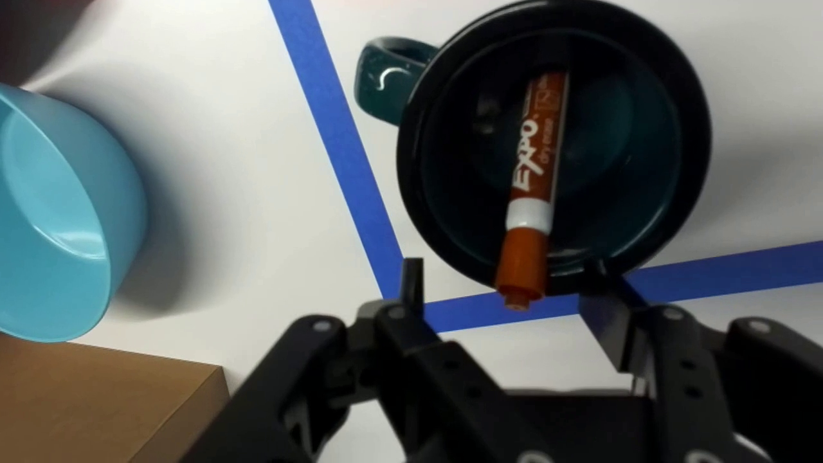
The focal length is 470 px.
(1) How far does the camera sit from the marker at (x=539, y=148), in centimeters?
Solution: 18.2 centimeters
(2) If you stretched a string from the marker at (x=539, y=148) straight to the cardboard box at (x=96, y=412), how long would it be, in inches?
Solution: 13.9 inches
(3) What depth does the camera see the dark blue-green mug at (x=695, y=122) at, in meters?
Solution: 0.144 meters
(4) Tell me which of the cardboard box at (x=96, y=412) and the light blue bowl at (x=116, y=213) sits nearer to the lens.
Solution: the light blue bowl
